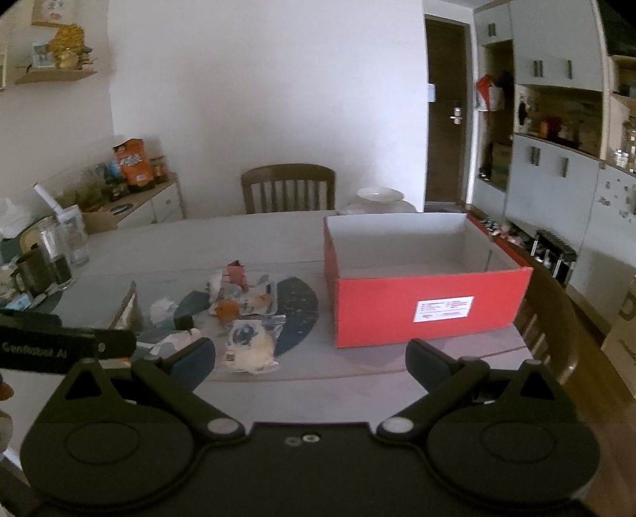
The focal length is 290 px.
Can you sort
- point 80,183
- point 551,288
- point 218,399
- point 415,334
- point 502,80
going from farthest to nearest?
point 502,80 > point 80,183 > point 551,288 > point 415,334 > point 218,399

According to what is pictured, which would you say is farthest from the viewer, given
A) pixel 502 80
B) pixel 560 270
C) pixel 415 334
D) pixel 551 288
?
pixel 502 80

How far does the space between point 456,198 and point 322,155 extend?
239.0 centimetres

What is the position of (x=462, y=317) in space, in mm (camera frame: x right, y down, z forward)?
(203, 62, 360)

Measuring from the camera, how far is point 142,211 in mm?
1040

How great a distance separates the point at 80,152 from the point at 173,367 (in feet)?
4.639

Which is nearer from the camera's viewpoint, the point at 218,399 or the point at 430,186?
the point at 218,399

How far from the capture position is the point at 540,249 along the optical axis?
1722 mm

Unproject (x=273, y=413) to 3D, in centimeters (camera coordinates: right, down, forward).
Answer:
(-4.2, 15.6, 30.1)

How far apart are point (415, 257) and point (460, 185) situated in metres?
3.009

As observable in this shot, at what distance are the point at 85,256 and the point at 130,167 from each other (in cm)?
68.0

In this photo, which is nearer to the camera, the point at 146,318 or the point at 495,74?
the point at 146,318

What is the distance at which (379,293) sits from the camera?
0.334 metres

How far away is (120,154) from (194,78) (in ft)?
1.642

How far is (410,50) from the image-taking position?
3.511 ft

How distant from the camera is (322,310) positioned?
456 mm

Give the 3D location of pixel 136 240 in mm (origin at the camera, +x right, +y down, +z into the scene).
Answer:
(-514, -93, 757)

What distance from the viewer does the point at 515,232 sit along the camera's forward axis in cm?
222.5

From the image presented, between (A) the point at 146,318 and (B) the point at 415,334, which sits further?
(A) the point at 146,318

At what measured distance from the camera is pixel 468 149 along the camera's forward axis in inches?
105.46

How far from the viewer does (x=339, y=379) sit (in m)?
0.338

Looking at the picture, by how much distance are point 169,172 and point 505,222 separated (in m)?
2.732

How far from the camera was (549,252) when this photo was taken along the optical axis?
1629mm
